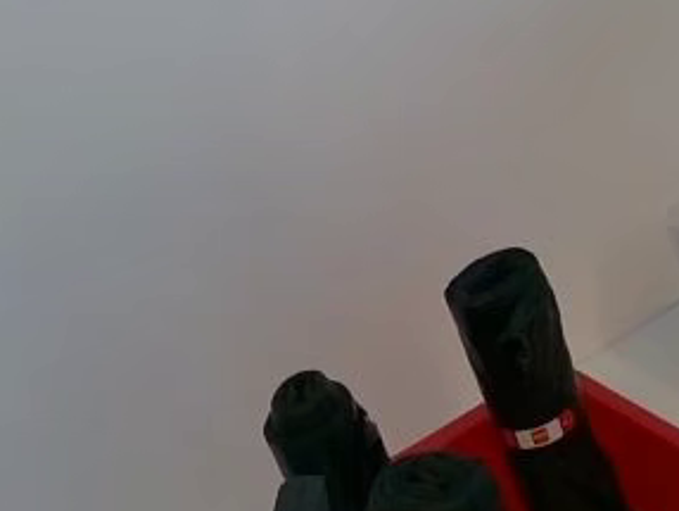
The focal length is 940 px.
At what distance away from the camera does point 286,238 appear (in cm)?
53.0

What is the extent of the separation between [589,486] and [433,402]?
0.575 ft

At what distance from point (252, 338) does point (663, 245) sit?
11.41 inches

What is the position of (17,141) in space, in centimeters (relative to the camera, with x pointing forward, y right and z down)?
(47.0, -15.2, -5.5)

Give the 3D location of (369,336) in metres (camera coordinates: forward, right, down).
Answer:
(0.563, 0.019, 0.047)

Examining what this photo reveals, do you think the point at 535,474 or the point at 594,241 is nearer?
the point at 535,474

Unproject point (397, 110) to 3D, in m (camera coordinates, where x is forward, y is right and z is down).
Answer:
(0.533, 0.034, -0.083)

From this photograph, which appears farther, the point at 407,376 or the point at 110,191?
the point at 407,376

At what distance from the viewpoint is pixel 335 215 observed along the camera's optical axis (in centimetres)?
53.7

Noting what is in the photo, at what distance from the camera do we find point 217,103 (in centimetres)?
49.9

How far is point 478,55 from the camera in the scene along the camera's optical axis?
54.3 cm

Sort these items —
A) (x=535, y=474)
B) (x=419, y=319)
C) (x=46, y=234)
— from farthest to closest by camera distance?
1. (x=419, y=319)
2. (x=46, y=234)
3. (x=535, y=474)

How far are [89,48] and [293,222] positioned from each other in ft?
0.456

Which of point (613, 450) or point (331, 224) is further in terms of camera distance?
point (331, 224)

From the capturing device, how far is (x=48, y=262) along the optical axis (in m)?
0.489

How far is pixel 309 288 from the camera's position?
542mm

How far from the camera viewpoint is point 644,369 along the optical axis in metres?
0.589

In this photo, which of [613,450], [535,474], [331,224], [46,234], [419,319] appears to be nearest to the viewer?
[535,474]

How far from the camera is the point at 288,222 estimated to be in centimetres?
52.8

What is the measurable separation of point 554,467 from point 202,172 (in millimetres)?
233

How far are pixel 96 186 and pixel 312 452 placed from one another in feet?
0.650

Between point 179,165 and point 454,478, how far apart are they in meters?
0.269

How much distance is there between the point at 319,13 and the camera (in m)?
0.505
